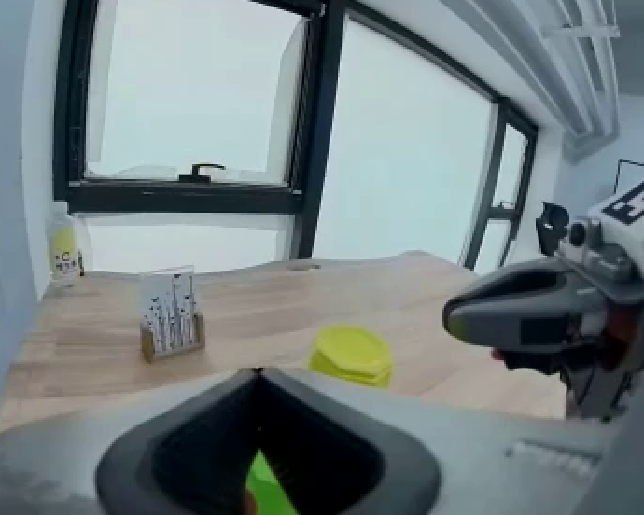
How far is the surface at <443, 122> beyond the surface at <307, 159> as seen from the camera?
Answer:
Approximately 0.501 m.
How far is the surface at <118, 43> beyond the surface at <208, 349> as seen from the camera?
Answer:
Approximately 0.144 m.
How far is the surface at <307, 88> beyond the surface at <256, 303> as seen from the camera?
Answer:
Approximately 0.346 m.
